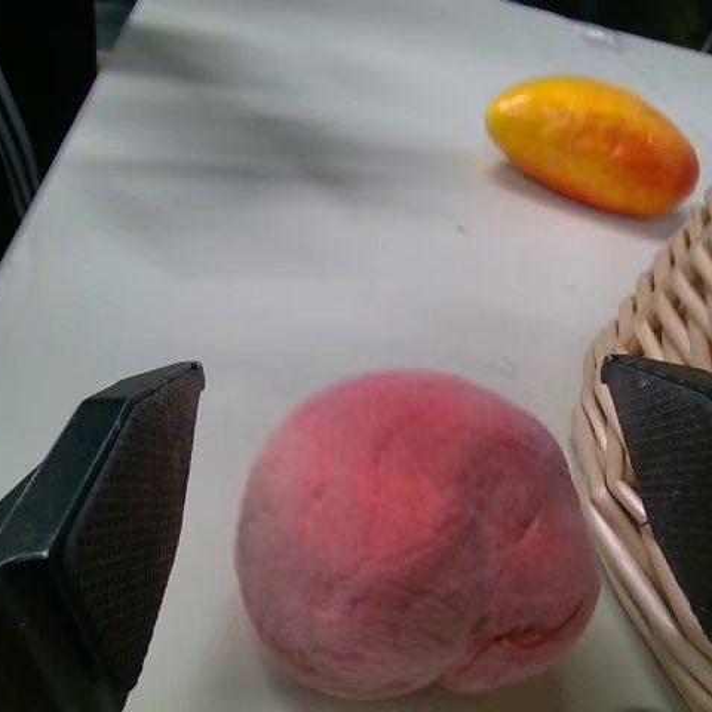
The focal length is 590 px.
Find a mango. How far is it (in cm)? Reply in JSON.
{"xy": [586, 137], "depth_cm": 26.6}
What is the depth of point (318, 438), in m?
0.105
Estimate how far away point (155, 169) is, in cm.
23.7
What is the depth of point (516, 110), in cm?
26.9
